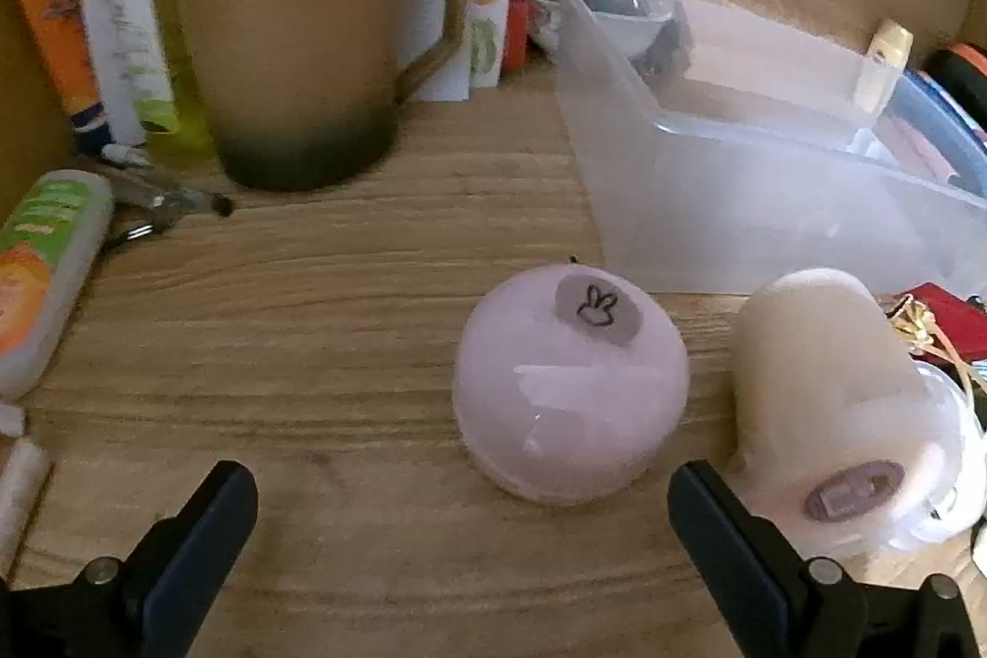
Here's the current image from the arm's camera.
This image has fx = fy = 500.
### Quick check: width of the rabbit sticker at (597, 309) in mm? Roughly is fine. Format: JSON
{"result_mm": 21}

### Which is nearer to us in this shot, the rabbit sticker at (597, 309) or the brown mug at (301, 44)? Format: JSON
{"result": "rabbit sticker"}

